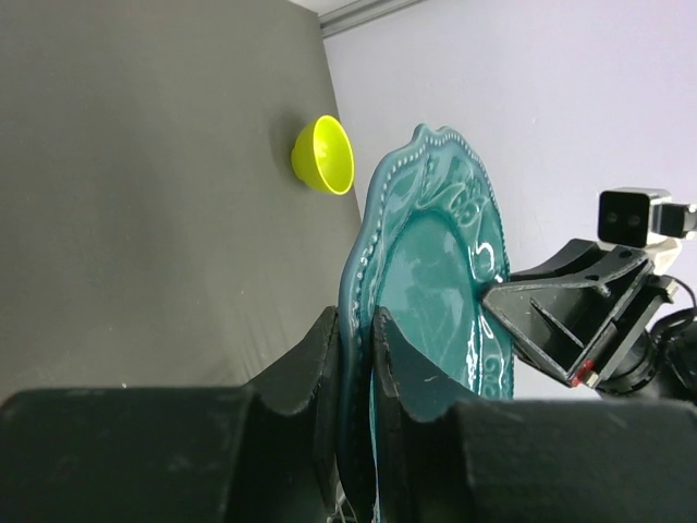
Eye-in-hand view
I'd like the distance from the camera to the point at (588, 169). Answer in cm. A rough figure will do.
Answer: 65 cm.
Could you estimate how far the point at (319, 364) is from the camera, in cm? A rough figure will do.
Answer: 9 cm.
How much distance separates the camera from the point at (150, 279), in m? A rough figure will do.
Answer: 0.39 m.
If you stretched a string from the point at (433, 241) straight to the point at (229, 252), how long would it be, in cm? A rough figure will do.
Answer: 33 cm.
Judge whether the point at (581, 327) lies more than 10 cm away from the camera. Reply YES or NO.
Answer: YES.
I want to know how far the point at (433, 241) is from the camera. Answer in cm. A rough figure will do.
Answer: 21 cm.
